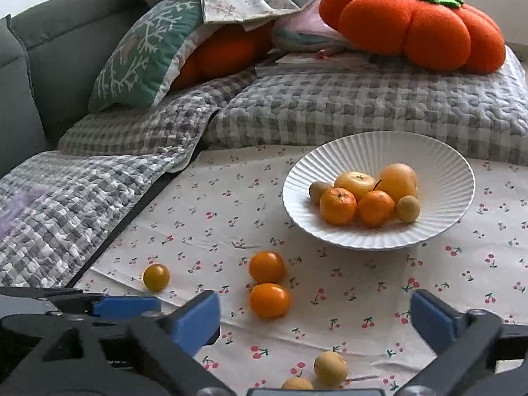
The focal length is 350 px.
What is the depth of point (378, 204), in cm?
34.0
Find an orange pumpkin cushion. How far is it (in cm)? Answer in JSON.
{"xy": [416, 23], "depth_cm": 48.3}
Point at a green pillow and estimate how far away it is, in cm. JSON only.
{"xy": [145, 51], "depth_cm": 57.8}
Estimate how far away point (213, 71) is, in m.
0.70
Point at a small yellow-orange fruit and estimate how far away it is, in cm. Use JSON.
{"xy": [156, 276], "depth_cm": 35.0}
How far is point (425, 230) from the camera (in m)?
0.31
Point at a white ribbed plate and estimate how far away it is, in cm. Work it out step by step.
Location: (448, 173)
Edge pixels: (283, 201), (475, 181)
Size in the image = sqrt((475 - 283)^2 + (201 - 181)^2) = 193 px
Real size: about 20.8 cm
Depth = focal length * real size / size in the image = 350 * 20.8 / 193 = 37.7 cm
